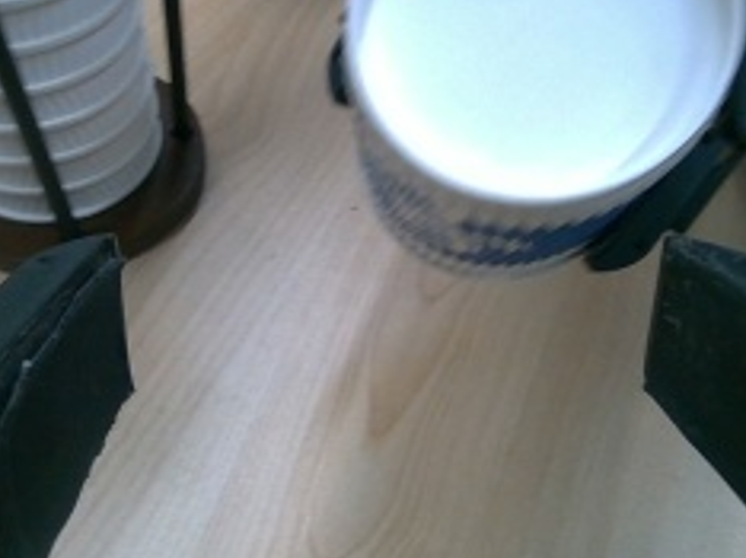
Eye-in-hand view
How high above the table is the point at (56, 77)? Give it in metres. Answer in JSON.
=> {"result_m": 0.075}
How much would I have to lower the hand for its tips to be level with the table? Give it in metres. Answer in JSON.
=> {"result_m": 0.120}
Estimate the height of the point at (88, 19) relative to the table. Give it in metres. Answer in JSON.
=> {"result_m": 0.089}
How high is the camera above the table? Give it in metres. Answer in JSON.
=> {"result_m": 0.215}
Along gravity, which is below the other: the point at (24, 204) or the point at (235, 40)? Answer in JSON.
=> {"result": "point at (235, 40)"}
